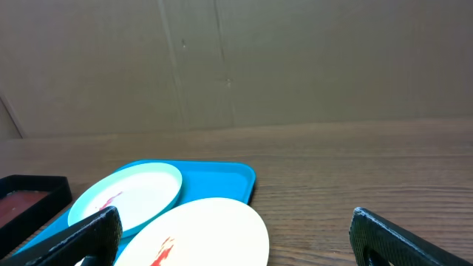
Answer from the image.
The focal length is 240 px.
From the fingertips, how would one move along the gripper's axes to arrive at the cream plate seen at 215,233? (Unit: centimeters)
2.6 centimeters to the left, 17.8 centimeters down and 15.7 centimeters forward to reach the cream plate seen at 215,233.
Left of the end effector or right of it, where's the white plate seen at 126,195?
Going by the photo, left.
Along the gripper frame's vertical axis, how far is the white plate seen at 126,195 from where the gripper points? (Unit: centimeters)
The up/down move of the end effector in its own frame that lines it up with the white plate seen at 126,195 is 21.4 centimeters down.
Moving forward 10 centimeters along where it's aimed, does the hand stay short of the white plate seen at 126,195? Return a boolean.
True
